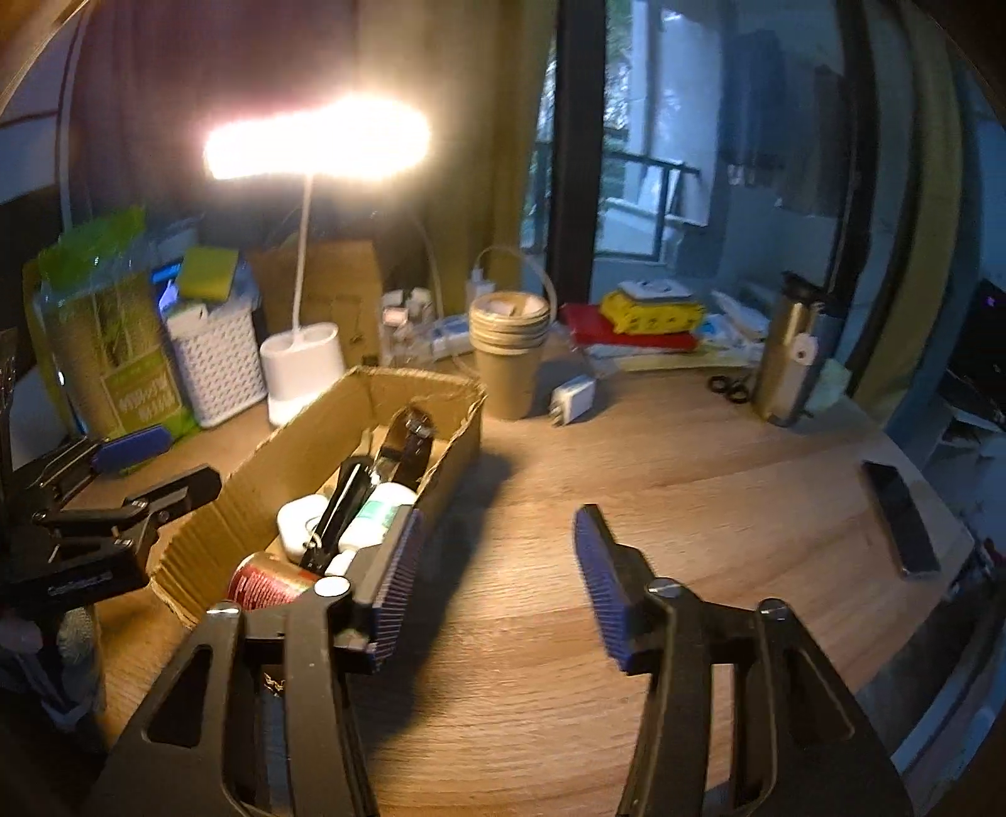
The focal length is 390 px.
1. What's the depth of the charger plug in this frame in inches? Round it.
15 inches
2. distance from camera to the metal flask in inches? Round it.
13 inches
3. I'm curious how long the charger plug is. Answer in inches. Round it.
2 inches
